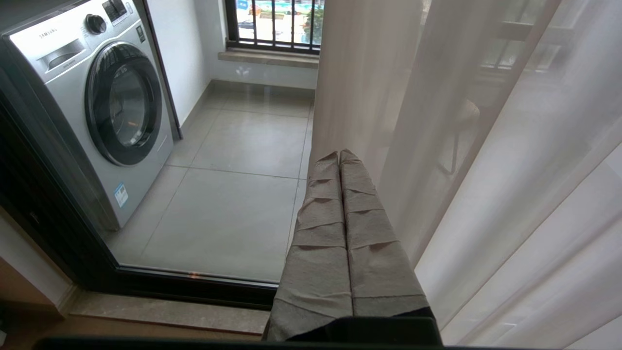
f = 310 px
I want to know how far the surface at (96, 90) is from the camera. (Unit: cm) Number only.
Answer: 105.8
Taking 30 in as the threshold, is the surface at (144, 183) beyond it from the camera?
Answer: yes
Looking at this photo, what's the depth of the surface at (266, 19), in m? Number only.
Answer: 1.925
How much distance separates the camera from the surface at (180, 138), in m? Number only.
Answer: 1.753
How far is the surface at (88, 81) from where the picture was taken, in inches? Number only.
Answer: 40.6
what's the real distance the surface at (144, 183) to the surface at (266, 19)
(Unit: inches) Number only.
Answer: 48.0
